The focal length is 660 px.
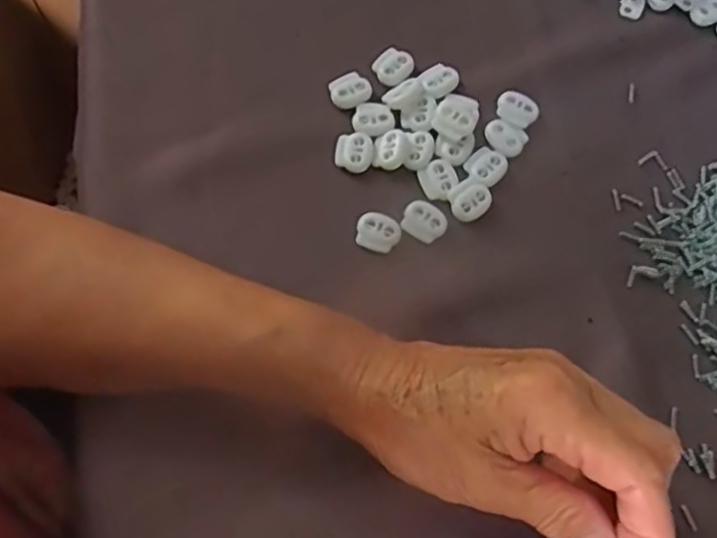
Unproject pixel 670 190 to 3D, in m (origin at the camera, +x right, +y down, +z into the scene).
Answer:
(0.164, -0.041, 0.347)

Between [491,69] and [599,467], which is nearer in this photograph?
[599,467]

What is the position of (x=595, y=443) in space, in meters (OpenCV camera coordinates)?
(0.080, 0.059, 0.221)

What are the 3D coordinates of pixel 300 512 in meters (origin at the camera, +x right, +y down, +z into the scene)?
(-0.025, 0.105, 0.283)

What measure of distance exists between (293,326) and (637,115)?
0.760 feet

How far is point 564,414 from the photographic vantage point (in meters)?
0.223

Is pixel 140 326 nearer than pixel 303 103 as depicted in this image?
Yes

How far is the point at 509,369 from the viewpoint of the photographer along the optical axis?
0.235 m

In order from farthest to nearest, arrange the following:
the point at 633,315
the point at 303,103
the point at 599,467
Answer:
the point at 303,103 > the point at 633,315 > the point at 599,467

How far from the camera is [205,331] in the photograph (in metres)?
0.264

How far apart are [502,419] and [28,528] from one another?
250 mm

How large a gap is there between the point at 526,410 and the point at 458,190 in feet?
0.468

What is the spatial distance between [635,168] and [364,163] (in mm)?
144

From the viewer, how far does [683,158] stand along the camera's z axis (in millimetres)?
353

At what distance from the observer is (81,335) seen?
0.849 feet

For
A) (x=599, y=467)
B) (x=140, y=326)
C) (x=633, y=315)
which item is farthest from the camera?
(x=633, y=315)

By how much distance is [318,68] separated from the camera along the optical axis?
364 millimetres

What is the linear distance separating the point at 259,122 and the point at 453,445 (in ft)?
0.676

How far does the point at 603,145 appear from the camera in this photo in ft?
1.167

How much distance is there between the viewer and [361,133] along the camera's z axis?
350 millimetres

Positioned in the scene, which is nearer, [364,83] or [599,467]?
[599,467]

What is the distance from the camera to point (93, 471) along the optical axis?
0.970 ft

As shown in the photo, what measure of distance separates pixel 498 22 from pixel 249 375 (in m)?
0.256
